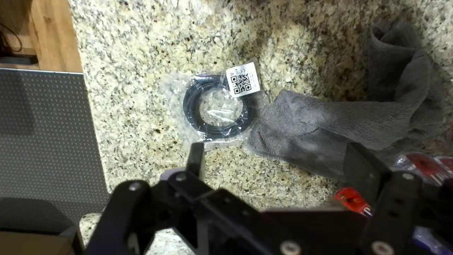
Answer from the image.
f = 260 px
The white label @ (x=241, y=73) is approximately 4.9 cm in width.
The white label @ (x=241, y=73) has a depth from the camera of 43.1 cm.
